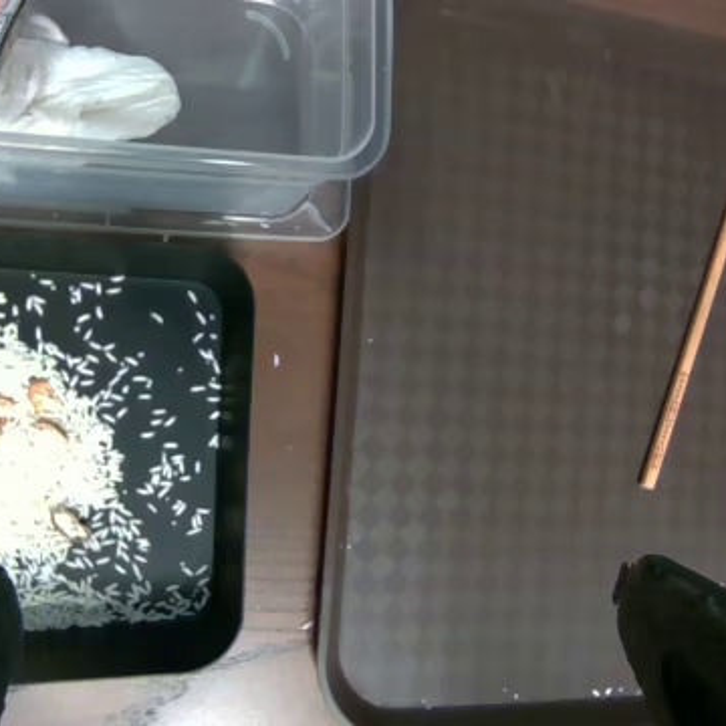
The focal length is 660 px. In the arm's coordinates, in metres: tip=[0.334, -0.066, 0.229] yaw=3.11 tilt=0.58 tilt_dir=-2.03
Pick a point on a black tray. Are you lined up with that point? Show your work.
Black tray: at (579, 113)
Spot straight below the gripper: (184, 460)
Offset right in the image ~ 0.226 m
Offset up in the image ~ 0.203 m
Image right, in the arm's axes = (cos(yaw), sin(yaw)) = (cos(3.11), sin(3.11)) = (-1.000, 0.032)
Image up, in the arm's axes = (-sin(yaw), cos(yaw)) = (-0.032, -1.000)
Move = offset right * image right + offset up * image up = 0.226 * (-1.000, 0.032) + 0.203 * (-0.032, -1.000) = (-0.232, -0.196) m
Target = tip + move = (0.334, -0.066) + (-0.232, -0.196) = (0.102, -0.262) m
Length of the move = sqrt((-0.232)**2 + (-0.196)**2) = 0.304 m
Lined up (within 0.02 m)? 0.304 >= 0.02, so no
